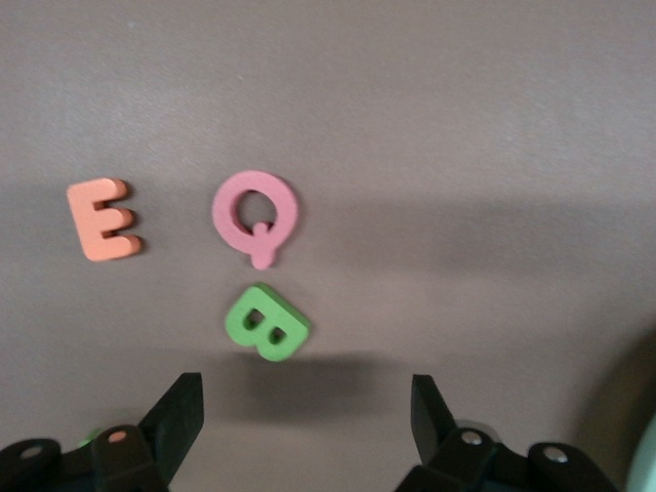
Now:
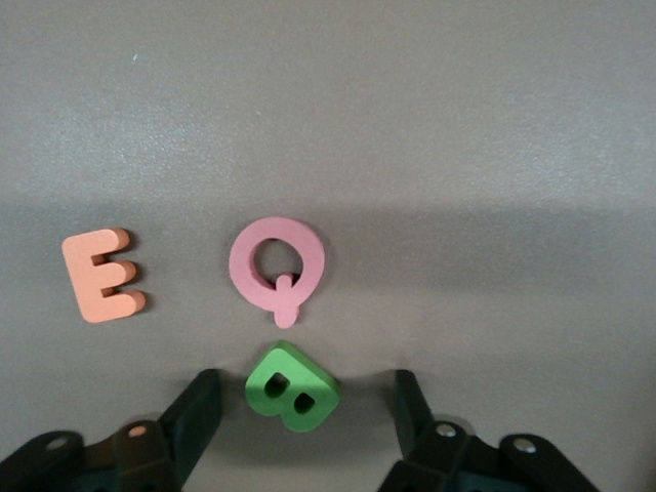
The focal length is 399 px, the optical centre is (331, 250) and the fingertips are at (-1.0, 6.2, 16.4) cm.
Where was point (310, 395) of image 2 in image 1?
[282, 329]
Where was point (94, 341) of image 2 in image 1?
[95, 279]
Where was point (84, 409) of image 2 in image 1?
[87, 338]
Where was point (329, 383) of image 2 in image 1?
[299, 319]
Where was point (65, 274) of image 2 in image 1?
[69, 218]
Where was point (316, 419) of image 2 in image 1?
[287, 350]
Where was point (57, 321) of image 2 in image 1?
[63, 260]
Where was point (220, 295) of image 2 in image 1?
[205, 240]
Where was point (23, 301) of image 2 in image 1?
[33, 242]
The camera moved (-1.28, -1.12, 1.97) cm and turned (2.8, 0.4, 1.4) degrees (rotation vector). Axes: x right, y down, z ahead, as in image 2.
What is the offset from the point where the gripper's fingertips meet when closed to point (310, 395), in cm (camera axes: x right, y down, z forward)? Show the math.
In image 1: (282, 329)
Lens distortion: small
Without the rotation = (282, 329) rotated by (-2.8, -0.4, -1.4) degrees = (281, 351)
Disparity in y = 351 − 395 = -44 px
Pixels from centre = 351 − 250 = 101 px
Depth = (focal length × move down − pixels from centre × move ahead) / disparity = (399 × (-1.12) − 101 × 1.97) / (-44) = (-446.88 − 198.97) / (-44) = -645.85 / (-44) = 14.7 cm
Right of the camera = (x − centre x) × depth / focal length = (310 − 331) × 14.7 / 399 = -0.8 cm
Down from the camera = (y − centre y) × depth / focal length = (395 − 250) × 14.7 / 399 = 5.3 cm
Offset = (right, down, depth) − fingertips = (-0.8, 5.3, 14.7) − (-1.0, 6.2, 16.4) = (0.2, -0.9, -1.7) cm
Between the fingers? yes
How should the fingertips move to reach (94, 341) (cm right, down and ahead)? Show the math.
In image 1: (95, 279)
Lens distortion: small
Without the rotation = (95, 279) rotated by (-2.8, -0.4, -1.4) degrees = (91, 305)
Disparity in y = 305 − 341 = -36 px
Pixels from centre = 305 − 250 = 55 px
Depth = (focal length × move down − pixels from centre × move ahead) / disparity = (399 × (-1.12) − 55 × 1.97) / (-36) = (-446.88 − 108.35) / (-36) = -555.23 / (-36) = 15.4 cm
Right of the camera = (x − centre x) × depth / focal length = (94 − 331) × 15.4 / 399 = -9.1 cm
Down from the camera = (y − centre y) × depth / focal length = (341 − 250) × 15.4 / 399 = 3.5 cm
Offset = (right, down, depth) − fingertips = (-9.1, 3.5, 15.4) − (-1.0, 6.2, 16.4) = (-8.1, -2.7, -1.0) cm
Between the fingers? no
